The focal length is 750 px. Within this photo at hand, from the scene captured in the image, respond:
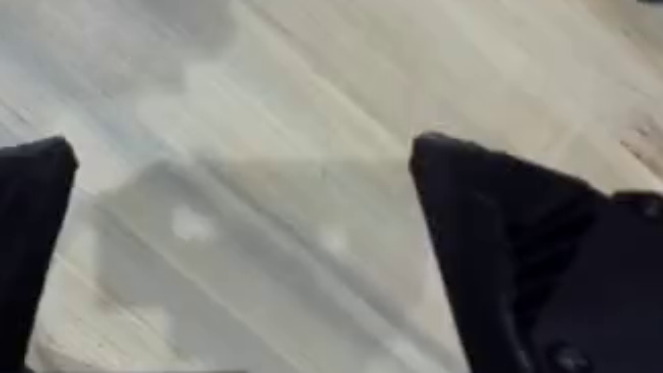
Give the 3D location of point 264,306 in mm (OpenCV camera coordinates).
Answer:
(-41, 71, 455)

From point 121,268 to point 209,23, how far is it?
0.154m

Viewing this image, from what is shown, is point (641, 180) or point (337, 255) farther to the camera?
point (641, 180)

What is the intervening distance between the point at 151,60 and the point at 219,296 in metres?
0.146

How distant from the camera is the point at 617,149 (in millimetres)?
495

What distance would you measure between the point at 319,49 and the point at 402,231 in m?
0.122

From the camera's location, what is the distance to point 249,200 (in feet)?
1.466

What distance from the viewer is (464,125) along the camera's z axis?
472mm

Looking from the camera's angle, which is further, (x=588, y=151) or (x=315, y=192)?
(x=588, y=151)

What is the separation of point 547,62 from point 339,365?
22.7cm

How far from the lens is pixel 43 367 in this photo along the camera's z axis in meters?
0.430

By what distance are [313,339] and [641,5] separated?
294 millimetres

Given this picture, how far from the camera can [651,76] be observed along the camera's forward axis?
1.626ft

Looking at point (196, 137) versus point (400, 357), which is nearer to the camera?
point (196, 137)

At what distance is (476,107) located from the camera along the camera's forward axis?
472mm

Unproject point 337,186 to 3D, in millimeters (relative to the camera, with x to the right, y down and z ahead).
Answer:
(3, -1, 458)

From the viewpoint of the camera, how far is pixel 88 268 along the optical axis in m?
0.430

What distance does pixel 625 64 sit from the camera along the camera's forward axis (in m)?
0.491

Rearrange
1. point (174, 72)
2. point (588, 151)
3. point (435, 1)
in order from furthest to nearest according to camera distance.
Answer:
1. point (588, 151)
2. point (435, 1)
3. point (174, 72)

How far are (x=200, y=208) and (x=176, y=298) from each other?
0.055 m

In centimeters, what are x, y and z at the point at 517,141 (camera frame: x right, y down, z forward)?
(11.3, -2.9, 48.1)

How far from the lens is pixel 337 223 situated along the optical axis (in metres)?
0.460

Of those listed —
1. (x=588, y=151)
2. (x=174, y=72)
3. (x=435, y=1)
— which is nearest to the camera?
(x=174, y=72)
